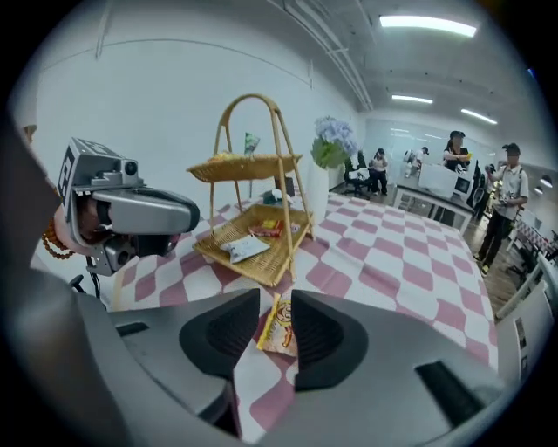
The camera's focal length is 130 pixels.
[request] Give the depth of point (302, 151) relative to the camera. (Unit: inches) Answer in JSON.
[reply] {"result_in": 68.8}
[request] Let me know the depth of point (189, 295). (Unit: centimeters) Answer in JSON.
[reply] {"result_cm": 20.9}
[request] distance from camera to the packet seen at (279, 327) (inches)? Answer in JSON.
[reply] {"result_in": 6.3}
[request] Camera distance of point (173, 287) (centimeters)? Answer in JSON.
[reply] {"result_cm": 22.1}
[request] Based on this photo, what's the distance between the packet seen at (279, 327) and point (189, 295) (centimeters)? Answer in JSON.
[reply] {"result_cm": 18.2}
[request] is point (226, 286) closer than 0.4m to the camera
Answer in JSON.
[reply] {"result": true}
